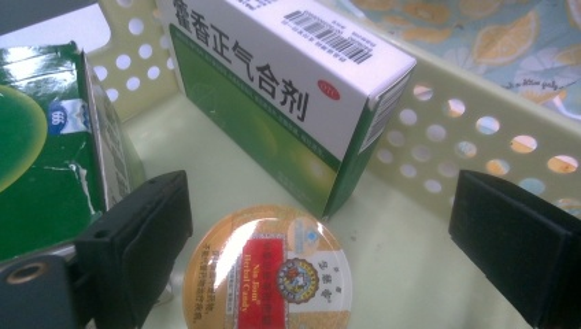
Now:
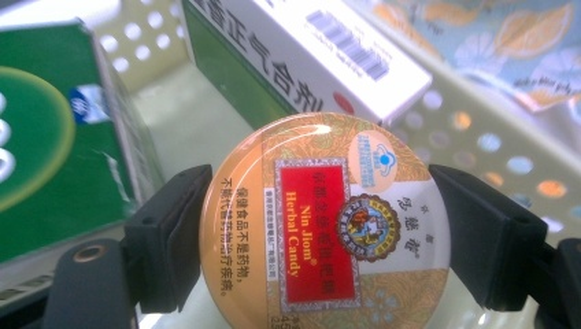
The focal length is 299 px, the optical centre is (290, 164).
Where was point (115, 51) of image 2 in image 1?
[107, 81]
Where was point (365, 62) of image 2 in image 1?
[347, 50]
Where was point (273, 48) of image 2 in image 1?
[255, 51]
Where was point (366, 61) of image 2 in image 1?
[348, 48]
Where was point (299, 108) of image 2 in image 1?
[286, 110]
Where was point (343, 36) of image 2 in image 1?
[323, 29]
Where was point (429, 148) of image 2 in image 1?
[428, 144]
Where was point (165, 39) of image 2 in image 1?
[155, 71]
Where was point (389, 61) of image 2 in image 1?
[372, 47]
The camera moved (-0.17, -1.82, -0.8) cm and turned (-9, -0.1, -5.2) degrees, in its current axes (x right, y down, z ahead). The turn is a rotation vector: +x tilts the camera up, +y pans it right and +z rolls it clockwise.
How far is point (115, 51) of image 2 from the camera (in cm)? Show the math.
In image 1: (107, 81)
Lens distortion: small
Without the rotation = (107, 81) rotated by (9, 0.1, 5.2) degrees = (107, 10)
Disparity in y = 10 - 51 = -41 px
Pixels from centre = 10 - 164 = -154 px
Depth = (focal length * move down - pixels from centre * move ahead) / disparity = (299 * (-1.82) - (-154) * (-0.8)) / (-41) = (-544.18 - 123.2) / (-41) = -667.38 / (-41) = 16.3 cm
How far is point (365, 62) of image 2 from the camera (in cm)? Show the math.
In image 1: (347, 50)
Lens distortion: small
Without the rotation = (347, 50) rotated by (9, 0.1, 5.2) degrees = (365, -1)
Disparity in y = -1 - 62 = -63 px
Pixels from centre = -1 - 164 = -165 px
Depth = (focal length * move down - pixels from centre * move ahead) / disparity = (299 * (-1.82) - (-165) * (-0.8)) / (-63) = (-544.18 - 132) / (-63) = -676.18 / (-63) = 10.7 cm
